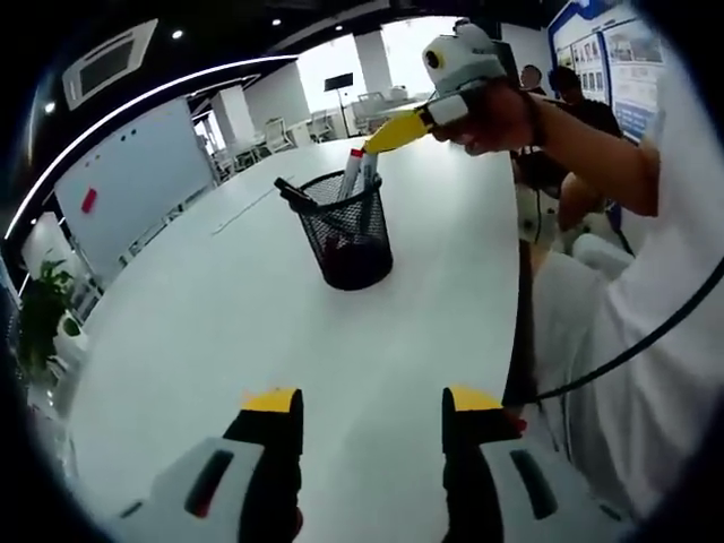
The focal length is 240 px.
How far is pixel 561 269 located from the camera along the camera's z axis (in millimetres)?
304

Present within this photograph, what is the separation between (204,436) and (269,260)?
0.802ft

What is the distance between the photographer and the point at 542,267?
329 millimetres

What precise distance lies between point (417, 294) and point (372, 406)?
0.11 meters

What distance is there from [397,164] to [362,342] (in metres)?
0.45

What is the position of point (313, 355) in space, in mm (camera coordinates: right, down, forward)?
(-49, 69, 195)

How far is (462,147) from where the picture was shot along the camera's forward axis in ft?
1.84

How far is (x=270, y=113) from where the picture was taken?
14.688 feet

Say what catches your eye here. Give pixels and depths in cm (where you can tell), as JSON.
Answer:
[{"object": "black mesh pen holder", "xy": [348, 233]}, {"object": "white table", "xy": [226, 328], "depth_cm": 23.8}, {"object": "large whiteboard", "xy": [136, 180]}]

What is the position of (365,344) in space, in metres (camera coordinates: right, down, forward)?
(-0.004, 0.057, 0.195)

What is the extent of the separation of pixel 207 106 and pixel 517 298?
776.8 cm

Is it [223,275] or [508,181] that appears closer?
[223,275]

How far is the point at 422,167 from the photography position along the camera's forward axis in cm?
46.9

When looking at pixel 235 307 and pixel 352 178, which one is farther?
pixel 235 307

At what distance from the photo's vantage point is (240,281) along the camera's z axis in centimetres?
29.9

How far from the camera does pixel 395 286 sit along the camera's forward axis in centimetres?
23.7

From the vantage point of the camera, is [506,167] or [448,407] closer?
[448,407]

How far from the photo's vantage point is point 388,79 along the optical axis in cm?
356.3
